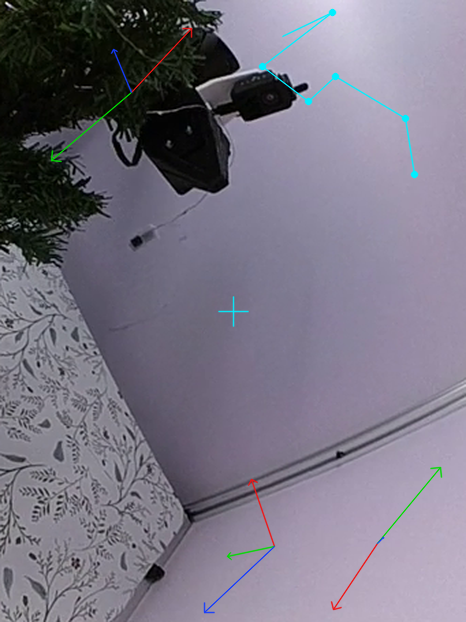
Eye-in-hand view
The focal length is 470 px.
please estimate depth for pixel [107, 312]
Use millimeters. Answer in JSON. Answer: {"answer_mm": 819}
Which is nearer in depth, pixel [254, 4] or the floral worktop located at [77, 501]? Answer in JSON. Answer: {"answer": "floral worktop located at [77, 501]"}
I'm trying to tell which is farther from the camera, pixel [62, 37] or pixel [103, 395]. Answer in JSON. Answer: {"answer": "pixel [103, 395]"}
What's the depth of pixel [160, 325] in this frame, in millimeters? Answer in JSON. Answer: {"answer_mm": 799}
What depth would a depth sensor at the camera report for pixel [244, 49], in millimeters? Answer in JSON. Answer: {"answer_mm": 737}
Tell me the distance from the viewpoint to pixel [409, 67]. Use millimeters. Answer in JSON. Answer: {"answer_mm": 680}
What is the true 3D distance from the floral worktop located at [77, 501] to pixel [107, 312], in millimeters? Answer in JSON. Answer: {"answer_mm": 381}
